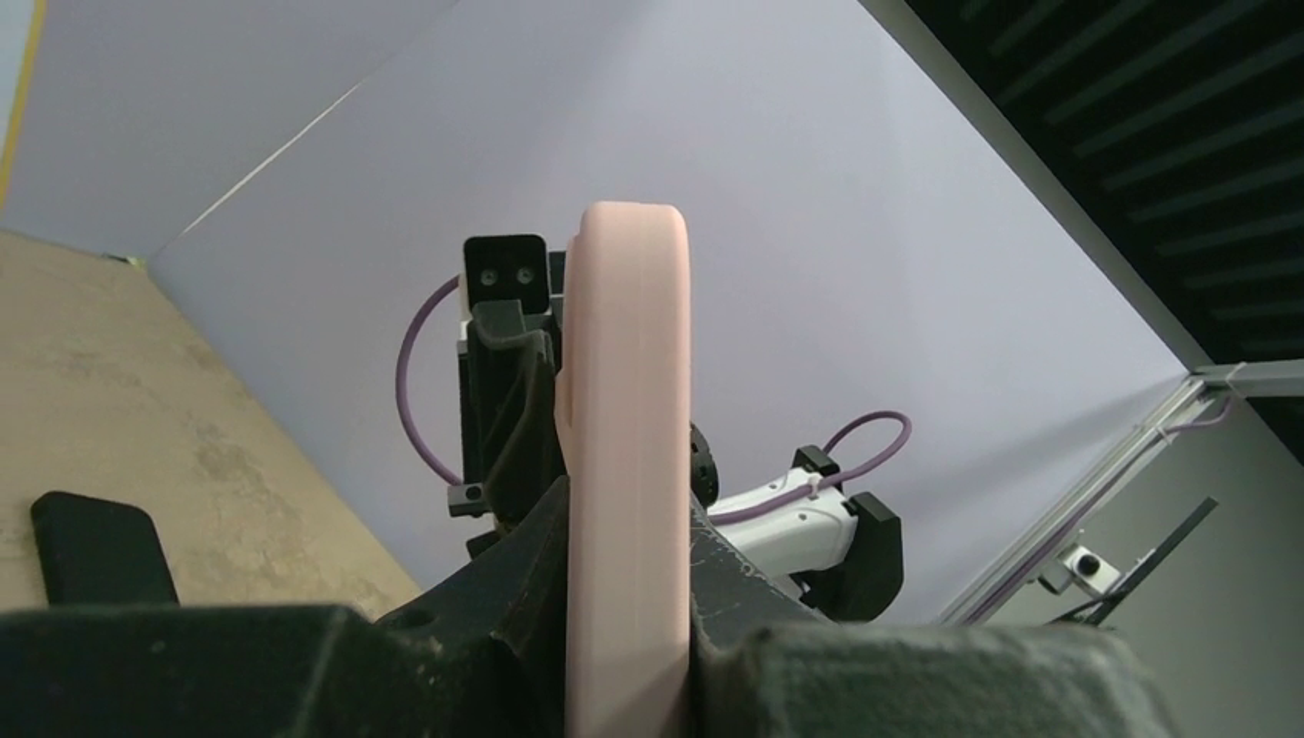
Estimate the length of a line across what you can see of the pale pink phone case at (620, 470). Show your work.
Physical size ~ 1.2 cm
Opposite edges: (568, 470), (688, 470)
Apparent size = 688 - 568 = 120 px
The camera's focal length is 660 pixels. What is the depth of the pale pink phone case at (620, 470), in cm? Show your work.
Distance from the camera = focal length * physical size / apparent size = 660 * 1.2 / 120 = 6.6 cm
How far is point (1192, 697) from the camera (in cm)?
249.1
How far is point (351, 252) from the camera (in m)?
0.840
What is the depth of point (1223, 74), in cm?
177.3
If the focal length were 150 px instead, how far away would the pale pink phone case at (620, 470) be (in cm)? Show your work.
Distance from the camera = focal length * physical size / apparent size = 150 * 1.2 / 120 = 1.5 cm
